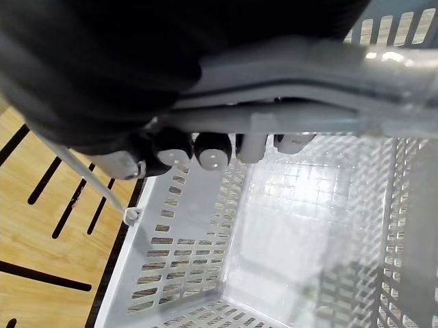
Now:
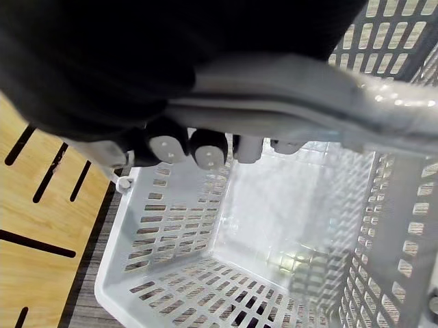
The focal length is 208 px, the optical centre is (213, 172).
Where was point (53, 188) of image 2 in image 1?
[71, 223]
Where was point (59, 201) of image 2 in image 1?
[77, 235]
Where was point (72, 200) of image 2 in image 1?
[89, 233]
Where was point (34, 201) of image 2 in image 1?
[53, 237]
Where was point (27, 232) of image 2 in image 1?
[46, 268]
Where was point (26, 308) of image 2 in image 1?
out of view
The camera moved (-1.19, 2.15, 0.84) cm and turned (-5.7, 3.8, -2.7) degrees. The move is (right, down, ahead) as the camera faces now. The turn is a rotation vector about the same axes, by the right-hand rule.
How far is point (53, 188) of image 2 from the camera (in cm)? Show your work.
In image 1: (71, 223)
Lens distortion: small
Without the rotation = (71, 223) rotated by (5.7, -3.8, 2.7) degrees = (51, 196)
Disparity in y = 196 - 188 = 8 px, too small to triangulate
Depth: about 53.3 cm
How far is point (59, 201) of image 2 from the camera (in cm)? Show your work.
In image 1: (77, 235)
Lens distortion: small
Without the rotation = (77, 235) rotated by (5.7, -3.8, 2.7) degrees = (58, 209)
Disparity in y = 209 - 201 = 8 px, too small to triangulate
Depth: about 55.2 cm
